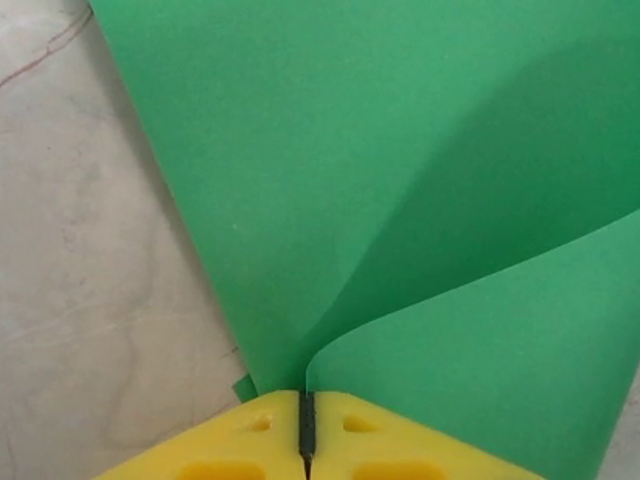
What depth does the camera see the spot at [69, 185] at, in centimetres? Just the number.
7.7

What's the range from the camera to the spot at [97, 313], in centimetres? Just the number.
8.1

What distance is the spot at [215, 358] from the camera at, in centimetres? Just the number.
9.0

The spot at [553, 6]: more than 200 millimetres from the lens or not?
no

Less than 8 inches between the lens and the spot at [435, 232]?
yes

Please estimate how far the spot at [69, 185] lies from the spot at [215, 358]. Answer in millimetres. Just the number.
32

